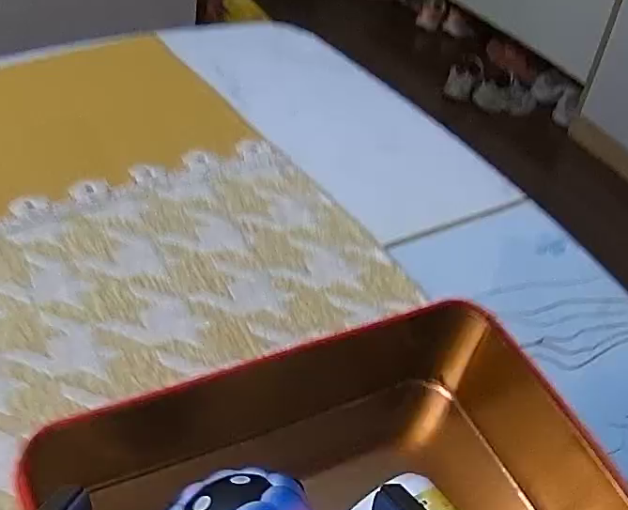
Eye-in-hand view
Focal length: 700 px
Please tell me the depth of the point at (x=578, y=55) as seen from the camera. Tell me briefly. -> About 1.952 m.
Who's closer to the camera, the tin near (x=316, y=363) or the point at (x=478, y=123)? Tell me briefly. -> The closer one is the tin near (x=316, y=363).
Give me the range from the camera to the point at (x=215, y=204). Tell me briefly. -> It's about 0.384 m away.
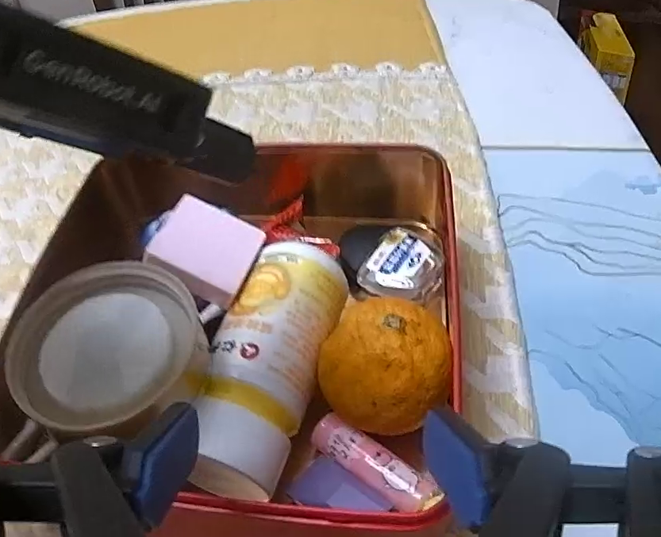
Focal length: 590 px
Please tell me the depth of the red tin near (x=311, y=531) as seen from the camera. Tell me briefly. -> About 0.171 m.
Who's closer to the camera, the point at (x=15, y=352) or the point at (x=604, y=450)? Tell me briefly. -> The closer one is the point at (x=15, y=352).
Give me the range from the camera to the point at (x=532, y=331). Tell me briefly. -> It's about 0.280 m away.
